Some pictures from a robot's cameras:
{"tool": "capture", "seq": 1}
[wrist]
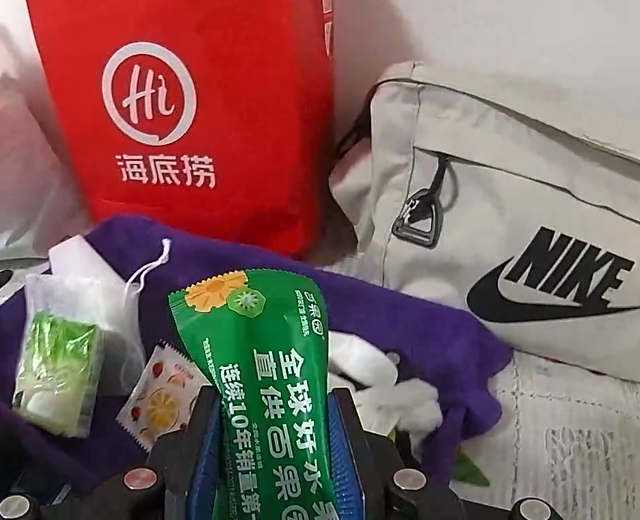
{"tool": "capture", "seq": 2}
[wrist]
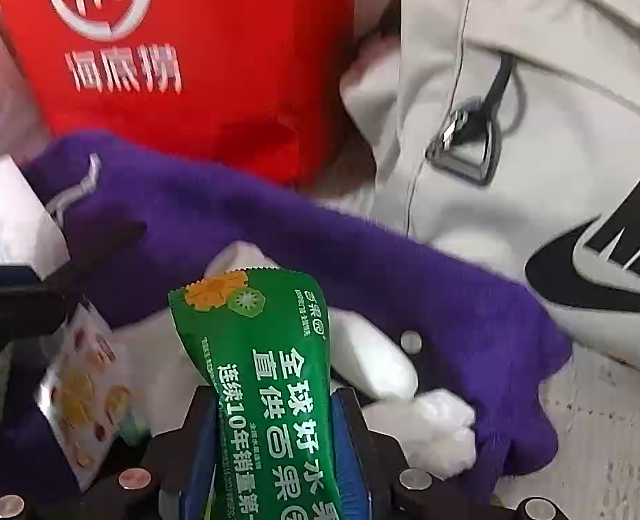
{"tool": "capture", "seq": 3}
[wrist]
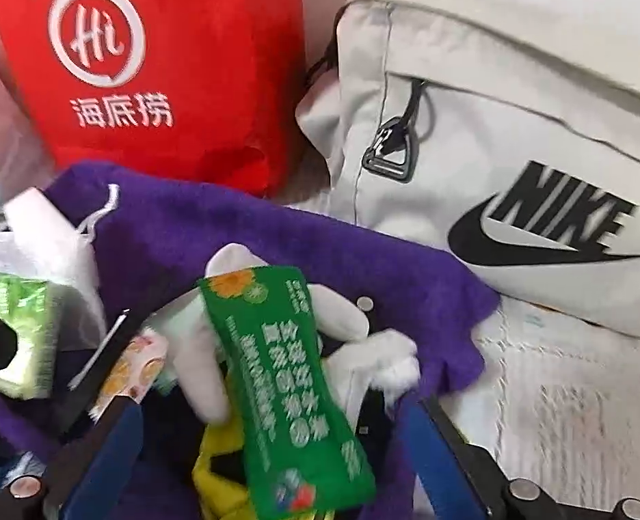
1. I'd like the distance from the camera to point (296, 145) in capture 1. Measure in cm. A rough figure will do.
Approx. 29 centimeters
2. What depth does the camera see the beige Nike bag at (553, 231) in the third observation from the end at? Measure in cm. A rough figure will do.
Approx. 25 centimeters
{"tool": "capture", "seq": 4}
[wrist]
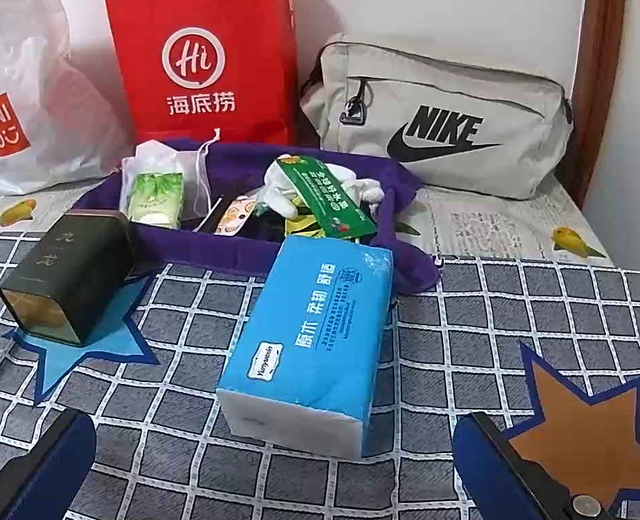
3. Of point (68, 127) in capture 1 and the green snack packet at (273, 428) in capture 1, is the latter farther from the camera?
Nope
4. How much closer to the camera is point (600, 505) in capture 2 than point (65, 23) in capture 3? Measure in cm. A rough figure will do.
8 centimeters
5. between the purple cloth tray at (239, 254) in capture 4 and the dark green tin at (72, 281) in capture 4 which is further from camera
The purple cloth tray
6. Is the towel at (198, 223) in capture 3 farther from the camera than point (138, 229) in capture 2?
Yep
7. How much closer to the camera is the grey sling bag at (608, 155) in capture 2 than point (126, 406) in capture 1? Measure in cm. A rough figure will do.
9 centimeters
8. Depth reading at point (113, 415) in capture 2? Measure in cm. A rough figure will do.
Approx. 14 centimeters
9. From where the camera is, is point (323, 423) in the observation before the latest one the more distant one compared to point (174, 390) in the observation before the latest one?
Nope
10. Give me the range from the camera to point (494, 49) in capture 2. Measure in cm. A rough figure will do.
Approx. 16 centimeters
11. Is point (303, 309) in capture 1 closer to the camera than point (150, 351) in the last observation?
Yep
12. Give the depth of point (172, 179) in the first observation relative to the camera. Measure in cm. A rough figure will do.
Approx. 32 centimeters
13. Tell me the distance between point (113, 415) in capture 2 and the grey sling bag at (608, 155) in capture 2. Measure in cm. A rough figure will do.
Approx. 23 centimeters
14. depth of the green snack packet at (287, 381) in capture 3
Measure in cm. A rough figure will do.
Approx. 18 centimeters
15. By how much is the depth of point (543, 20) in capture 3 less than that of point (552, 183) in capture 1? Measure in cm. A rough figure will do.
4 centimeters
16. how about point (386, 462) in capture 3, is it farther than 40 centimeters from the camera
Nope
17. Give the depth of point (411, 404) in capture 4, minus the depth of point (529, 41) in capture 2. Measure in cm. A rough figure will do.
13 centimeters
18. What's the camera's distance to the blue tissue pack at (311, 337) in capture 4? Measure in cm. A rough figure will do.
Approx. 25 centimeters
